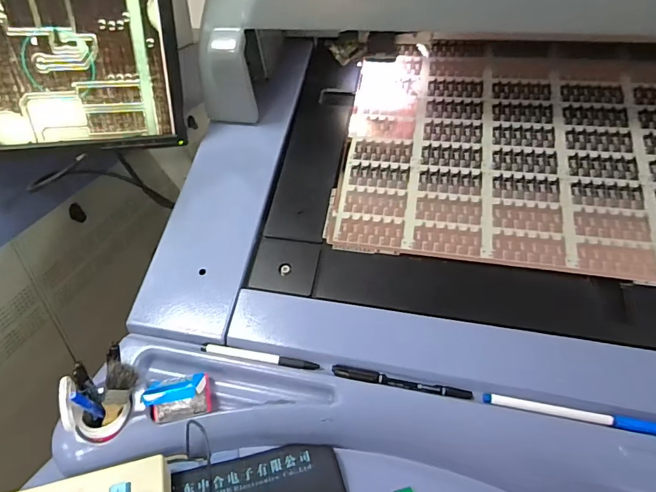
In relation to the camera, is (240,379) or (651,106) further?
(651,106)

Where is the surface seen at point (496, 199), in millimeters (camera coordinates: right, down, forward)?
(205, -57, 564)

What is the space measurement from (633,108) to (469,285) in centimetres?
35.5

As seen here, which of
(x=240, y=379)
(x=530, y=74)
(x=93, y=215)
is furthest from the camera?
(x=93, y=215)

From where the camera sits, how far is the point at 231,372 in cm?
48.0

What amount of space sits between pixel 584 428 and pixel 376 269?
25.3 centimetres

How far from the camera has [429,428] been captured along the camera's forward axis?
46.6 centimetres

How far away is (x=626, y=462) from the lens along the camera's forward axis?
0.431 metres

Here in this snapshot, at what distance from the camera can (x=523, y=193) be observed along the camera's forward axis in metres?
0.569

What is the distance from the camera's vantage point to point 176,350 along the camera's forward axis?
0.484 metres

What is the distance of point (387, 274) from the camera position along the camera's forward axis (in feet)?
1.721

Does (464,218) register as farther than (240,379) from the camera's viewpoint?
Yes

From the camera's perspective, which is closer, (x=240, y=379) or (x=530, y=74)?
(x=240, y=379)

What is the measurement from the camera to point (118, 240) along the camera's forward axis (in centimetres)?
107.7

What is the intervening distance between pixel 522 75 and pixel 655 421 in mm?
482

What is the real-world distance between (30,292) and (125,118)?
0.504 metres

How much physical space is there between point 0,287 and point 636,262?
1.003m

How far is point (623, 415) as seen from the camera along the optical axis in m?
0.436

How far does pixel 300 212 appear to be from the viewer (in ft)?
1.882

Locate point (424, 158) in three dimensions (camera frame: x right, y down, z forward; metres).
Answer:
(0.128, -0.117, 0.609)

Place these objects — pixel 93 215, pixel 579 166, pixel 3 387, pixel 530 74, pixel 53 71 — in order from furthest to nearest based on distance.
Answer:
pixel 93 215, pixel 3 387, pixel 530 74, pixel 579 166, pixel 53 71

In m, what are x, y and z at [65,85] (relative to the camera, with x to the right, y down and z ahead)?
(-0.339, -0.207, 0.543)

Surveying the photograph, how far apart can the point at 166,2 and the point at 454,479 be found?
63.6 centimetres
